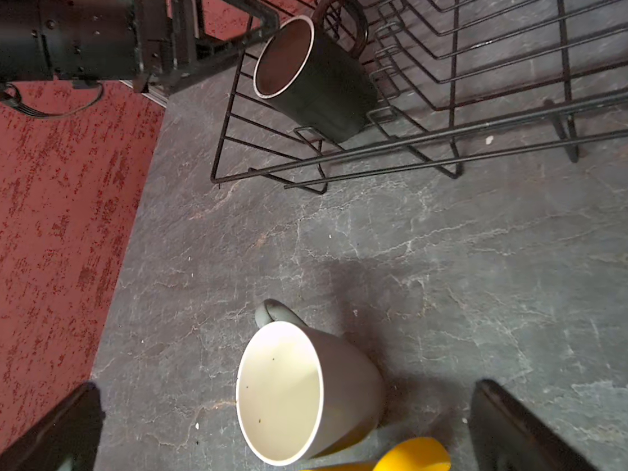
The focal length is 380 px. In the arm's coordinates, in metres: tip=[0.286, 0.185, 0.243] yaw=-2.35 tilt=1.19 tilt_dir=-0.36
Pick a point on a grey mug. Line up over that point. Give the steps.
Grey mug: at (302, 402)
Going straight down, the gripper lands at: (541, 419)
Gap right in the picture ~ -0.148 m
Gap up in the picture ~ 0.014 m
Picture right, in the arm's axes = (cos(yaw), sin(yaw)) = (cos(-2.35), sin(-2.35)) = (-0.703, -0.711)
Picture up, in the arm's axes = (-sin(yaw), cos(yaw)) = (0.711, -0.703)
Move = gap right * picture right + gap up * picture up = -0.148 * (-0.703, -0.711) + 0.014 * (0.711, -0.703) = (0.114, 0.095) m
Goal = tip + move = (0.286, 0.185) + (0.114, 0.095) = (0.400, 0.280) m
Distance to move = sqrt(0.114**2 + 0.095**2) = 0.148 m
Lined up before moving (within 0.02 m)? 0.148 >= 0.02, so no
